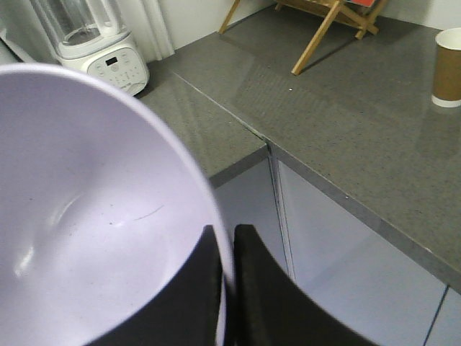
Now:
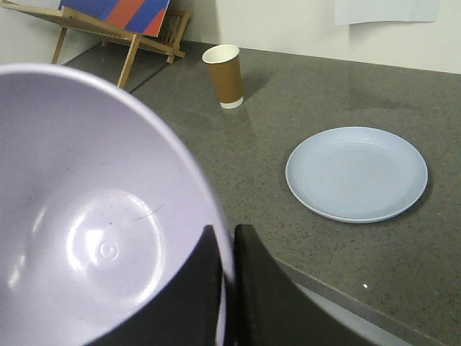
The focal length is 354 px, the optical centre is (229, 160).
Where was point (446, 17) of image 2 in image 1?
out of view
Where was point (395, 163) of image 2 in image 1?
out of view
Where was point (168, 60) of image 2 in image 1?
[357, 35]
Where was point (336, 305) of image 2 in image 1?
out of view
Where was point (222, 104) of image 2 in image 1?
[435, 99]
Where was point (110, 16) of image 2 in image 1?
out of view
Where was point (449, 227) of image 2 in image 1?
out of view
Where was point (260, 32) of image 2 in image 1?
out of view
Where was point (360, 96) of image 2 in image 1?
out of view
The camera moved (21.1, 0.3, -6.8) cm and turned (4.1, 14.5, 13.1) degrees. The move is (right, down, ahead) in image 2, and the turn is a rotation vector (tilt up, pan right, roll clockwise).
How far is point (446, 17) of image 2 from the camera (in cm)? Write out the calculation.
Same point in image 1: out of view, so can't triangulate
Depth ≈ 73.7 cm
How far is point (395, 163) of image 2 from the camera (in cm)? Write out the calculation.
Same point in image 1: out of view, so can't triangulate
Depth ≈ 61.9 cm
